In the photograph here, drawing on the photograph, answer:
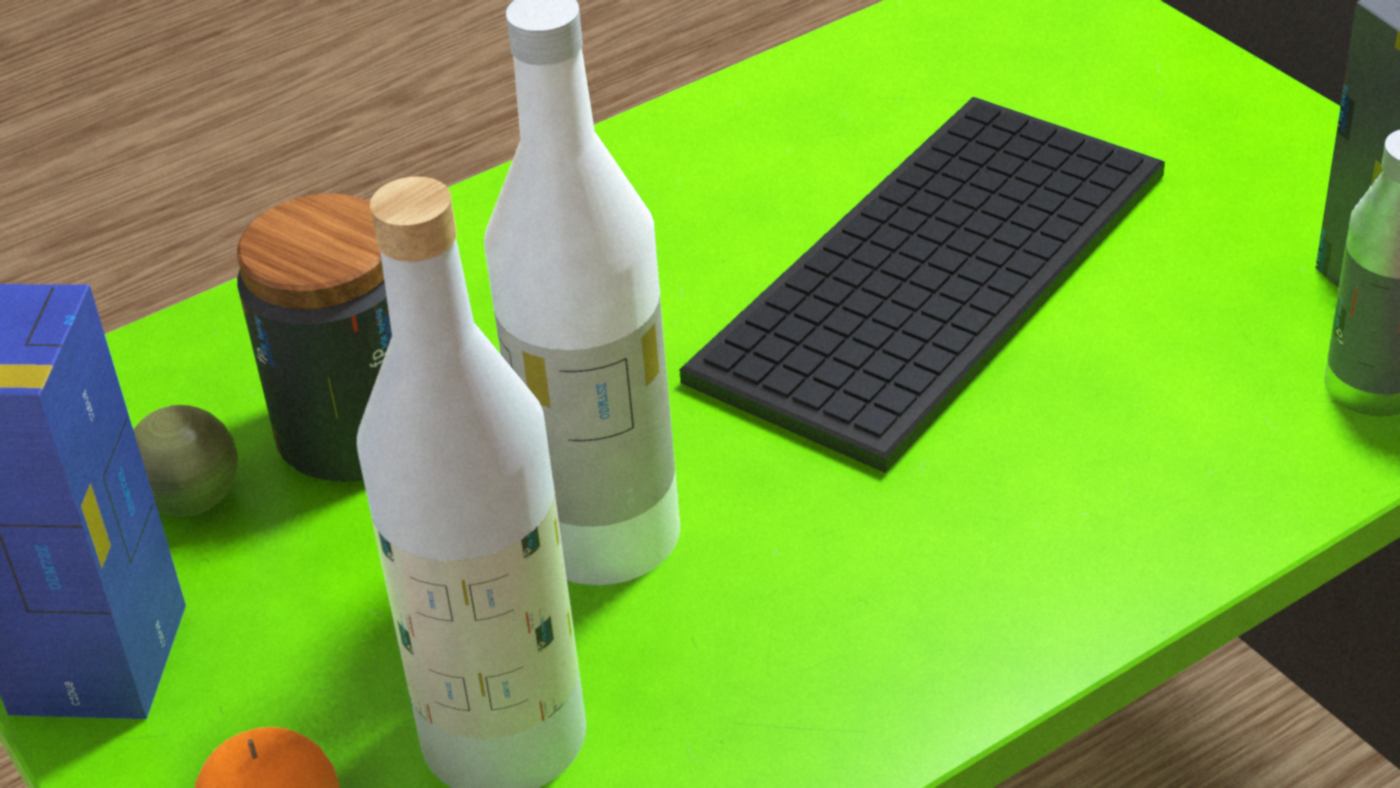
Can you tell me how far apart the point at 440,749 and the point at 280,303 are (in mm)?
238

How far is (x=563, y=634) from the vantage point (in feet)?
3.187

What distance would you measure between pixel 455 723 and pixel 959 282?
41.1 cm

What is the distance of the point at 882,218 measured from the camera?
4.200ft

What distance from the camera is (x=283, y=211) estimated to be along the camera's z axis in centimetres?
112.6

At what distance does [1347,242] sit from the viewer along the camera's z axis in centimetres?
111.9

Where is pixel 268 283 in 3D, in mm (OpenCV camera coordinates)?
(-207, -53, 1084)

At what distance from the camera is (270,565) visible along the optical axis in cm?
112.3

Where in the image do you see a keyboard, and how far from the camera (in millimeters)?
(923, 281), 1235 millimeters

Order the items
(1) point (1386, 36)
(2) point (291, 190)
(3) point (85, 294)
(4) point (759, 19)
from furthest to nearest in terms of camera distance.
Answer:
(4) point (759, 19), (2) point (291, 190), (1) point (1386, 36), (3) point (85, 294)

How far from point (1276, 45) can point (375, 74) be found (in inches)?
52.86

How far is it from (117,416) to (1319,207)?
688 mm

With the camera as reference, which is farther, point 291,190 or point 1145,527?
point 291,190

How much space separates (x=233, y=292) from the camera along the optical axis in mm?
1291

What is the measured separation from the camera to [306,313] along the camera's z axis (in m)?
1.089

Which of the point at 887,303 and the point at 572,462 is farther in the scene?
the point at 887,303

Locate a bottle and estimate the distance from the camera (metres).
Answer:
(466,519), 0.892 metres

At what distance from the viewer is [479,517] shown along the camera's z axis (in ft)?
2.930

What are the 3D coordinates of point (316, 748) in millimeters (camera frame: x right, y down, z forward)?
(-165, 153, 973)
